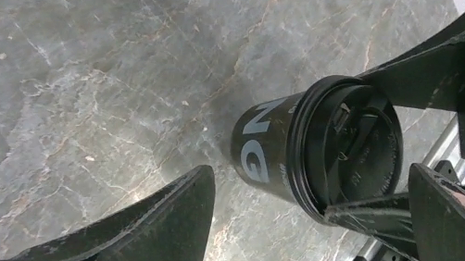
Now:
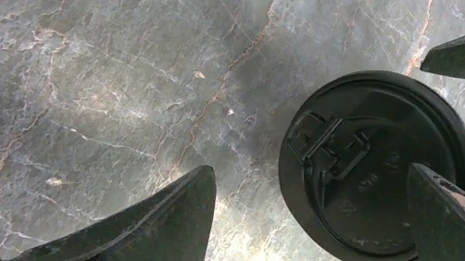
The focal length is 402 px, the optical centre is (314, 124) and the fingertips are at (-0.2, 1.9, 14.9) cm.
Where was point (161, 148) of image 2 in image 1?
[157, 147]
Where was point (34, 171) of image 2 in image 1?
[79, 150]
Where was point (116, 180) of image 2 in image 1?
[126, 163]
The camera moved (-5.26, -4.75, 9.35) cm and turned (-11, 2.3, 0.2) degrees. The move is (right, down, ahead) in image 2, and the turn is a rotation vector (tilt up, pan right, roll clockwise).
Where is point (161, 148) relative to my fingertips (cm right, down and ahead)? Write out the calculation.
Same point in image 1: (157, 147)
Lens distortion: small
With the camera's turn undone = (157, 147) rotated by (11, -2.3, -0.2) degrees = (137, 70)
Parallax in y = 70 - 148 = -78 px
Pixels from centre = 70 - 124 = -54 px
Depth = (focal length · move down - pixels from centre · move ahead) / parallax = (402 · (-4.75) - (-54) · 9.35) / (-78) = (-1909.5 - (-504.9)) / (-78) = -1404.6 / (-78) = 18.0 cm
Right of the camera = (x - centre x) · depth / focal length = (161 - 314) · 18.0 / 402 = -6.9 cm
Down from the camera = (y - centre y) · depth / focal length = (148 - 124) · 18.0 / 402 = 1.1 cm
Offset = (right, down, depth) - fingertips = (-6.9, 1.1, 18.0) - (-0.2, 1.9, 14.9) = (-6.7, -0.8, 3.1) cm
Is that point where the fingertips would close? no
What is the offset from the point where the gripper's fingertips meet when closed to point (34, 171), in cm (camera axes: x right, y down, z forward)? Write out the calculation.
Same point in image 1: (79, 150)
Lens distortion: small
With the camera's turn undone = (79, 150) rotated by (11, -2.3, -0.2) degrees = (55, 73)
Parallax in y = 73 - 171 = -98 px
Pixels from centre = 73 - 124 = -51 px
Depth = (focal length · move down - pixels from centre · move ahead) / parallax = (402 · (-4.75) - (-51) · 9.35) / (-98) = (-1909.5 - (-476.85)) / (-98) = -1432.65 / (-98) = 14.6 cm
Right of the camera = (x - centre x) · depth / focal length = (34 - 314) · 14.6 / 402 = -10.2 cm
Down from the camera = (y - centre y) · depth / focal length = (171 - 124) · 14.6 / 402 = 1.7 cm
Offset = (right, down, depth) - fingertips = (-10.2, 1.7, 14.6) - (-0.2, 1.9, 14.9) = (-10.0, -0.2, -0.3) cm
Is that point where the fingertips would close? no
